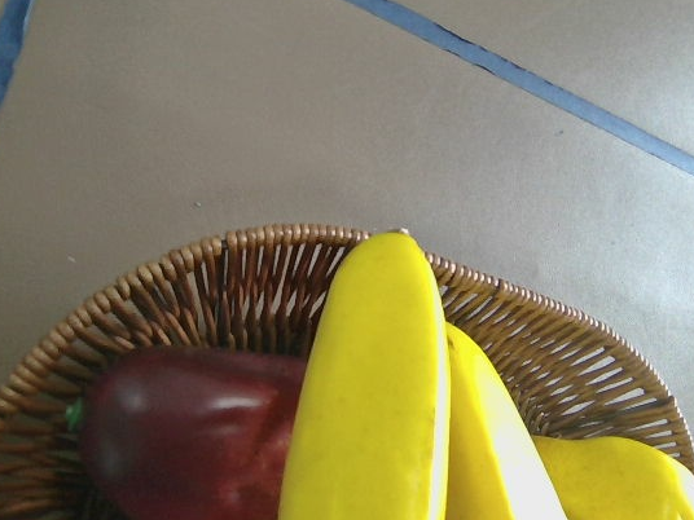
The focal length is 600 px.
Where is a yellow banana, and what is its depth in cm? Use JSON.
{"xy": [364, 480], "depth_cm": 11.8}
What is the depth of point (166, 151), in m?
0.23
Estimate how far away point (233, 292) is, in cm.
20.7
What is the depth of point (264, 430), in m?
0.17
